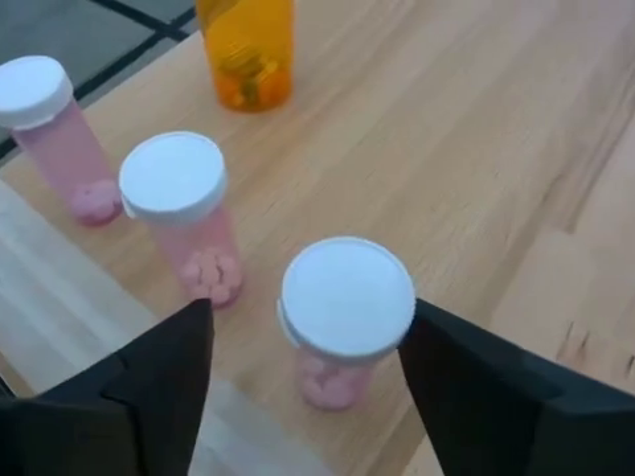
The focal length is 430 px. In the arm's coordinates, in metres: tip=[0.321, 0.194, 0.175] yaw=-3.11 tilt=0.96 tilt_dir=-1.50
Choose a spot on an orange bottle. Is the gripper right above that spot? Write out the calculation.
Orange bottle: pixel (249, 53)
Where the gripper would land: (303, 316)
Offset right in the image ~ -0.015 m
Offset up in the image ~ 0.122 m
Image right, in the arm's axes = (cos(yaw), sin(yaw)) = (cos(-3.11), sin(-3.11)) = (-1.000, -0.032)
Image up, in the arm's axes = (-sin(yaw), cos(yaw)) = (0.032, -1.000)
Move = offset right * image right + offset up * image up = -0.015 * (-1.000, -0.032) + 0.122 * (0.032, -1.000) = (0.019, -0.122) m
Goal = tip + move = (0.321, 0.194) + (0.019, -0.122) = (0.340, 0.072) m
Distance to move = sqrt(0.019**2 + (-0.122)**2) = 0.123 m
Lined up (within 0.02 m)? 0.123 >= 0.02, so no
